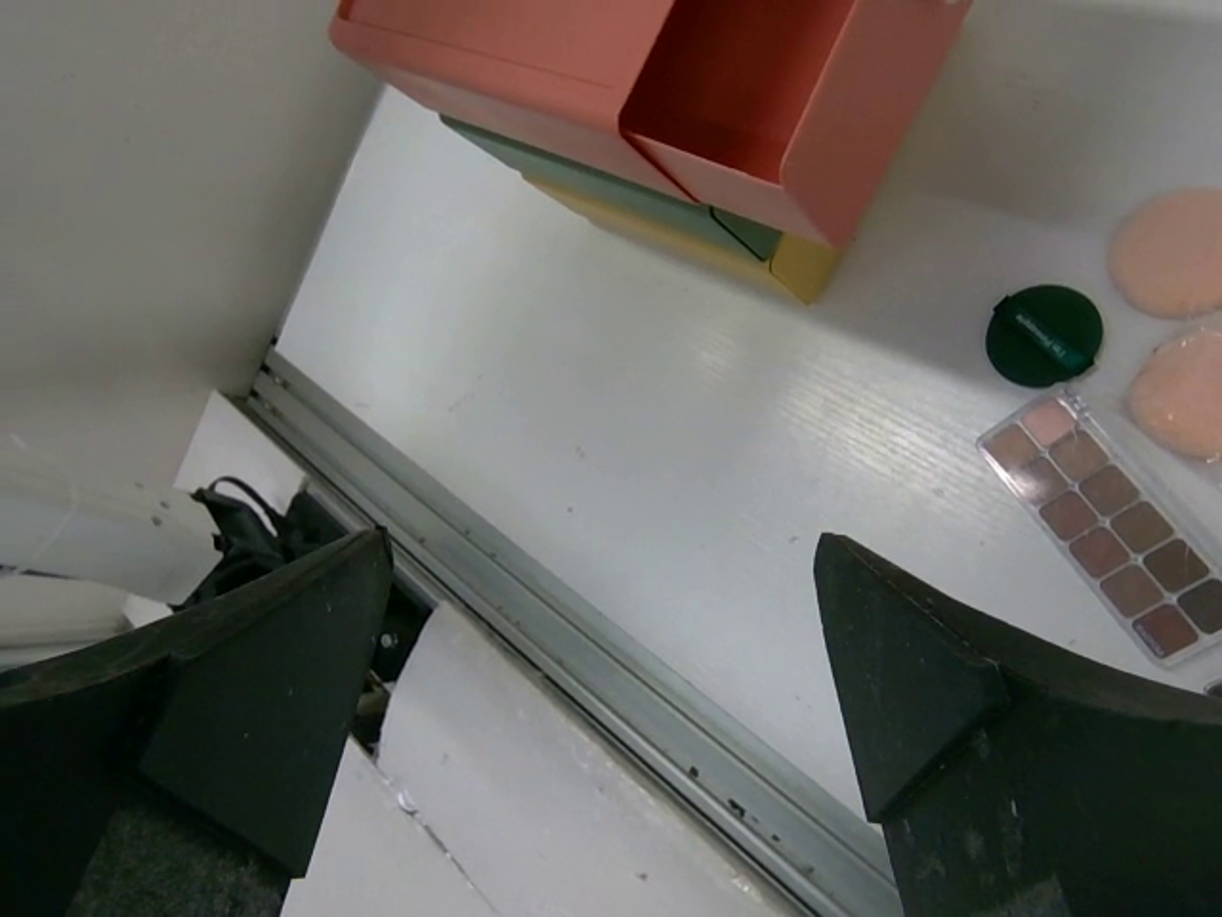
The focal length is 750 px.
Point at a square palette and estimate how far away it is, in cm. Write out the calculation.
Position in the image: (1089, 497)
Endpoints: (1072, 563), (1154, 497)
Span in pixels = √((1154 − 1072)² + (563 − 497)²) = 105 px
Actual span ≈ 4.7 cm
Depth = focal length × actual span / span in pixels = 750 × 4.7 / 105 = 33.6 cm
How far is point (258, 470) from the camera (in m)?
0.715
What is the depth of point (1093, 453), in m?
0.357
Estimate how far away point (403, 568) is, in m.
0.593
